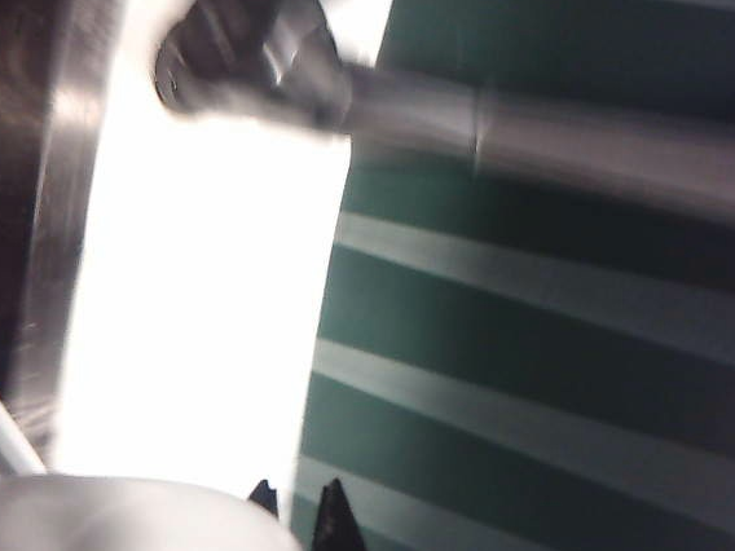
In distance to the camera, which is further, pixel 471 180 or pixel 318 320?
pixel 318 320

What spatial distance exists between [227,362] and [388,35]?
0.682 ft

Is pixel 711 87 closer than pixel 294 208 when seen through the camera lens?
Yes

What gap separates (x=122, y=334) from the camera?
275 millimetres

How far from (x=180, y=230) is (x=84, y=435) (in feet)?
0.343

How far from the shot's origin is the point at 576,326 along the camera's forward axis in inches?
11.24

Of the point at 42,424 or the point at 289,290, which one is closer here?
the point at 42,424

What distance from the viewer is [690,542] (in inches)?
10.73

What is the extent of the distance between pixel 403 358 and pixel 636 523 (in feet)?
0.444

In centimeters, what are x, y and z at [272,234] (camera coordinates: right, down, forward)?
(-5.4, -2.3, 33.4)

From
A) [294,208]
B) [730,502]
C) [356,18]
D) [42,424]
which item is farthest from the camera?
[294,208]

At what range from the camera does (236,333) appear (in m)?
0.350

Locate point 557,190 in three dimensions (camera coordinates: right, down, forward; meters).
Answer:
(0.091, -0.041, 0.284)

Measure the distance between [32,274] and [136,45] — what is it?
9.8cm

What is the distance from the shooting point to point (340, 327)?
1.097 feet

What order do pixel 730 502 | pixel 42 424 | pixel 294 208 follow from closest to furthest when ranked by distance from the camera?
pixel 42 424
pixel 730 502
pixel 294 208

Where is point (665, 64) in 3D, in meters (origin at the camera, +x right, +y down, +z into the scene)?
(0.132, -0.094, 0.264)

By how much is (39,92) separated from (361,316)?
0.615 feet

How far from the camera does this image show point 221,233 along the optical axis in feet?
1.065

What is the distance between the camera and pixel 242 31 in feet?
0.562

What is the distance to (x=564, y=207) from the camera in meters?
0.283

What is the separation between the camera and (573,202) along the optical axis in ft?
0.924

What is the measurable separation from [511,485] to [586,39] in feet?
0.724
